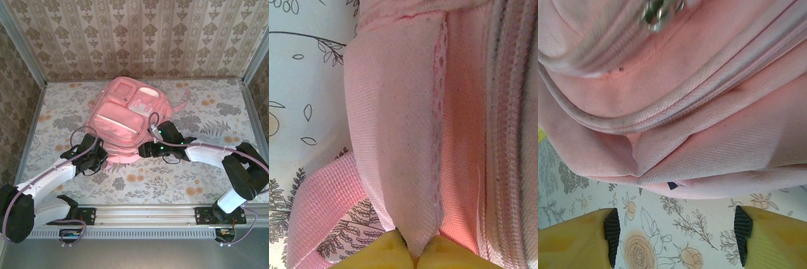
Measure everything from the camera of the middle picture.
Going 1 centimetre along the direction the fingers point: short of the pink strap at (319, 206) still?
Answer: yes
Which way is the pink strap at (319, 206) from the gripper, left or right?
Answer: Left, judging by the image.
